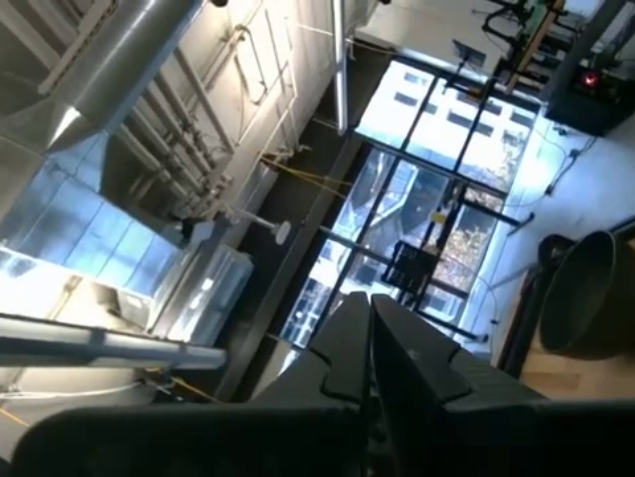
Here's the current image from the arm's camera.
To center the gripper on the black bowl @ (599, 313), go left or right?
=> right
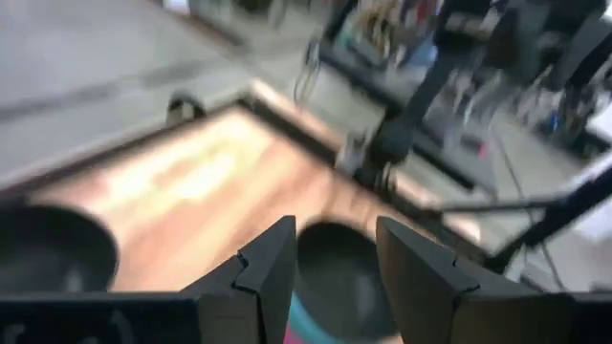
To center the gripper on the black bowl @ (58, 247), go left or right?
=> left
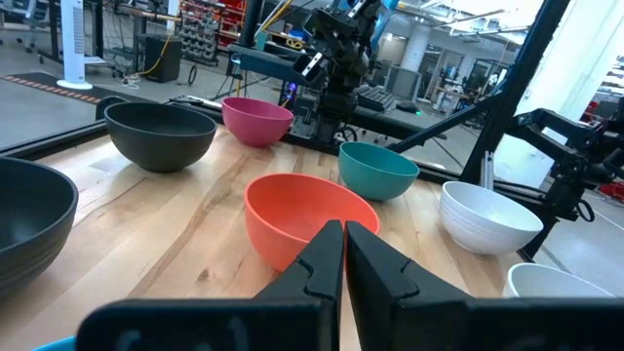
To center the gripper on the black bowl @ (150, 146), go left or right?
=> left
